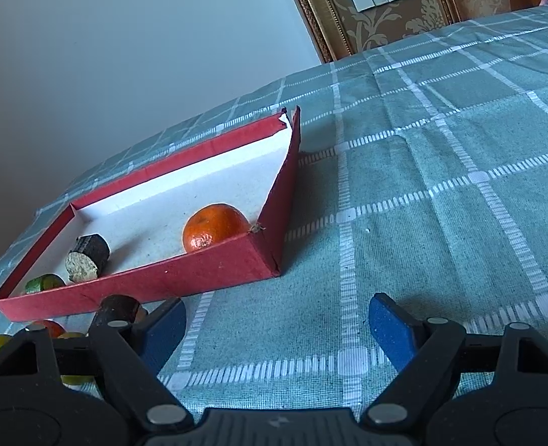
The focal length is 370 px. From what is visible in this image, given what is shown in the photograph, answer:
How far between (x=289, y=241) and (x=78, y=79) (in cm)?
89.7

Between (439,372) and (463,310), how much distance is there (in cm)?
9.0

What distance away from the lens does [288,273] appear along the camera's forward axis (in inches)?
8.60

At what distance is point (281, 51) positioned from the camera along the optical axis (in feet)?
2.87

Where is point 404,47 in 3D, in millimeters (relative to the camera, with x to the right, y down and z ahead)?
(210, -281, 534)

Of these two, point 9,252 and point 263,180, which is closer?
point 263,180

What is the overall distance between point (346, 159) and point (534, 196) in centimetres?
15.9

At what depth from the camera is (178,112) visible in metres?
0.93

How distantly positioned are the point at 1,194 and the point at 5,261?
59.3 cm

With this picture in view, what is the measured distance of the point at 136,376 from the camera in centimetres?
6.8

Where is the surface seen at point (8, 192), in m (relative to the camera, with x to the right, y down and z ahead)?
(-0.830, -0.089, 0.963)

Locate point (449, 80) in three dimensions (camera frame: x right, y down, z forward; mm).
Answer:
(190, -154, 357)

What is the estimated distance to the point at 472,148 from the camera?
0.24m

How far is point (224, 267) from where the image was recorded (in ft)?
0.72

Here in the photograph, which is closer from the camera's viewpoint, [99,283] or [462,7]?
[99,283]

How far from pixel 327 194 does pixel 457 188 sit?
9.5cm

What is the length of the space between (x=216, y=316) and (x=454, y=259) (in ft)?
0.44

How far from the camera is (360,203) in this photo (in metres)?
0.24

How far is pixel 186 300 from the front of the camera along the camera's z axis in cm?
23.9

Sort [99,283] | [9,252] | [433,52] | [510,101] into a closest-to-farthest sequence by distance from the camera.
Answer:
[99,283] < [510,101] < [433,52] < [9,252]

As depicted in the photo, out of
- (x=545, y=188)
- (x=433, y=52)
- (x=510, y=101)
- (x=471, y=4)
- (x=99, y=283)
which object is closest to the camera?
(x=545, y=188)

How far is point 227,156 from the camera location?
386mm
